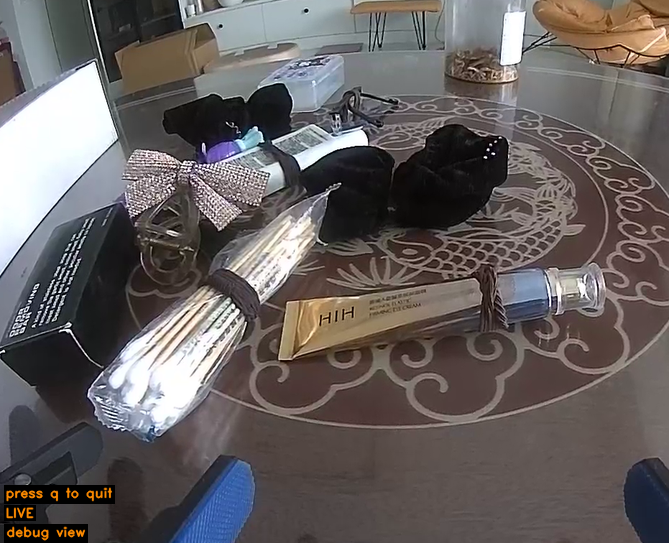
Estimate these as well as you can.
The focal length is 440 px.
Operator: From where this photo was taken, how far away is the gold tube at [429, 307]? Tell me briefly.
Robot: Estimated at 17.0 centimetres.
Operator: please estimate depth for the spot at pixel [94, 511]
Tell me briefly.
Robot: 14.3 centimetres from the camera.
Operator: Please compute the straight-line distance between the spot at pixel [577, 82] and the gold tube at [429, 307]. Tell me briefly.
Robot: ~39.6 centimetres
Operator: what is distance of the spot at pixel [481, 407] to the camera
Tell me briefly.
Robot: It's about 15.0 centimetres away.
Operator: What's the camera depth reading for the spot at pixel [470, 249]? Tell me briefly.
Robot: Its depth is about 21.5 centimetres.
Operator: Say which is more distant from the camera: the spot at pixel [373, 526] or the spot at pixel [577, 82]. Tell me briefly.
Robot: The spot at pixel [577, 82], I'd say.
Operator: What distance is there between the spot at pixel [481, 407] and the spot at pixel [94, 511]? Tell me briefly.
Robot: Approximately 16.3 centimetres.
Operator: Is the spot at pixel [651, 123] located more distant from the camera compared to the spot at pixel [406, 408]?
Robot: yes
